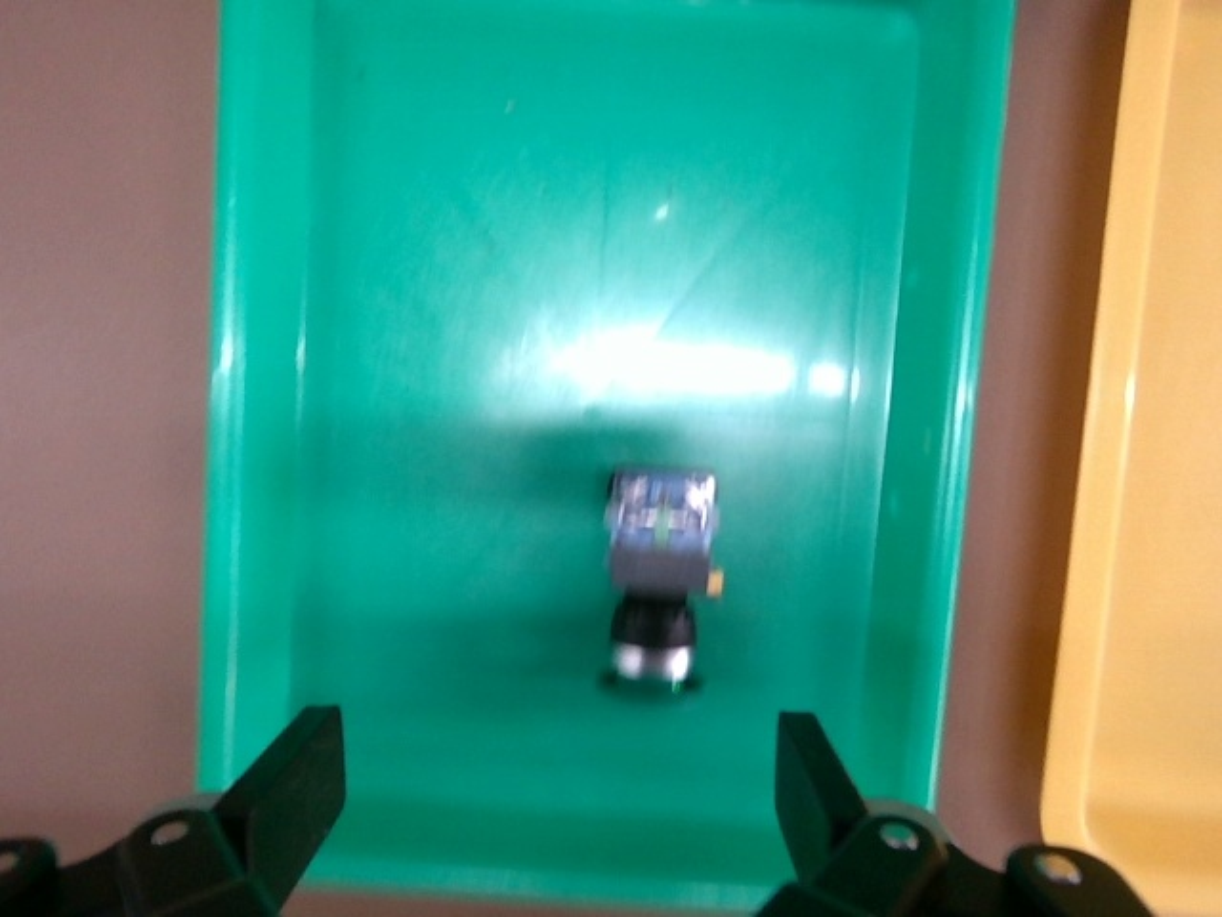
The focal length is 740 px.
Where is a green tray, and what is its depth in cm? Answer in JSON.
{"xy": [545, 243], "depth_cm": 26.0}
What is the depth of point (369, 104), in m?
0.257
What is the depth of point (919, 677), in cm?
25.0
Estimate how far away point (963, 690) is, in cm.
26.9
